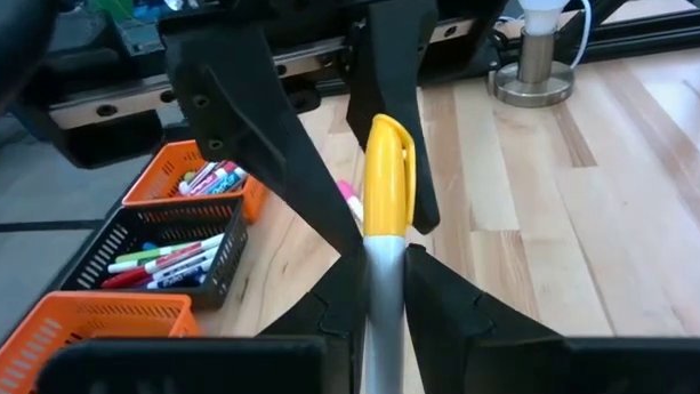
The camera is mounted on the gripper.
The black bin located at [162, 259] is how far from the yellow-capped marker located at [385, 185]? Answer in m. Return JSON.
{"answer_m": 0.331}
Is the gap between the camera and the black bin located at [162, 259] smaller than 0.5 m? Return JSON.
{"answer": true}
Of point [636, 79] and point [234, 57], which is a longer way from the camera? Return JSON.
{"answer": "point [636, 79]"}
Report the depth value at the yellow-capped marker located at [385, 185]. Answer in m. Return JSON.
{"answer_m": 0.108}
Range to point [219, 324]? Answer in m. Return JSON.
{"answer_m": 0.333}
